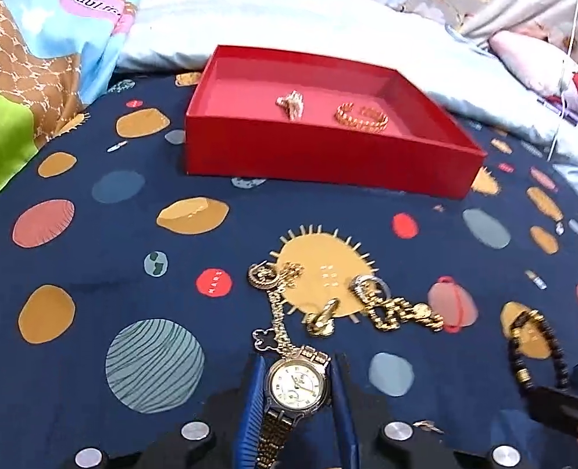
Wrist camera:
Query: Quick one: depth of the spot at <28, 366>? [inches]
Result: Close to 5.2 in.
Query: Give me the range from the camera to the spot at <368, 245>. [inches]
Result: I'd estimate 9.1 in.
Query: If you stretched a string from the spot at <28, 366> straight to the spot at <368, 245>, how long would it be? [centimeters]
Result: I'd say 21.3 cm.
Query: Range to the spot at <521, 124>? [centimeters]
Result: About 50.5 cm.
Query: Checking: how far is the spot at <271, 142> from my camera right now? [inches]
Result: I'd estimate 9.7 in.
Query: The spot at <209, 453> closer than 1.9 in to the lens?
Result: no
